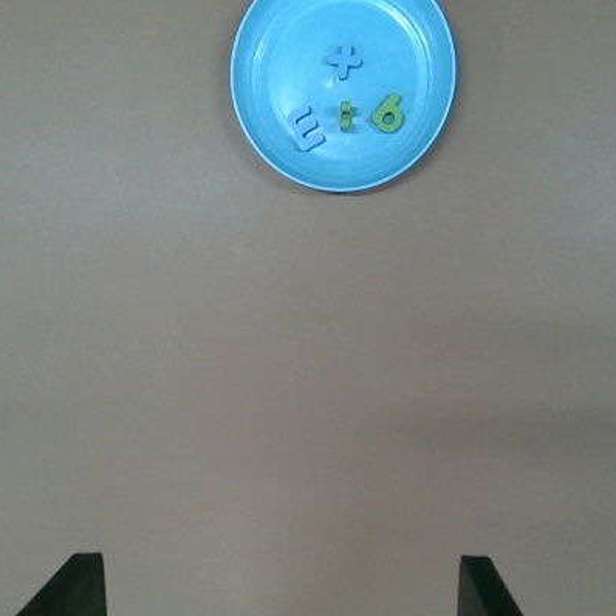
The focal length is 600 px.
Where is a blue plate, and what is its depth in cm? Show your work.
Location: (342, 68)
Opposite edges: (231, 88), (454, 88)
Size in the image = 454 − 231 = 223 px
True size ≈ 19.8 cm
Distance = focal length × true size / size in the image = 600 × 19.8 / 223 = 53.3 cm
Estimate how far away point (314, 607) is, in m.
0.659
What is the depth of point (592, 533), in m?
0.625
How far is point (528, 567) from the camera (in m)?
0.636
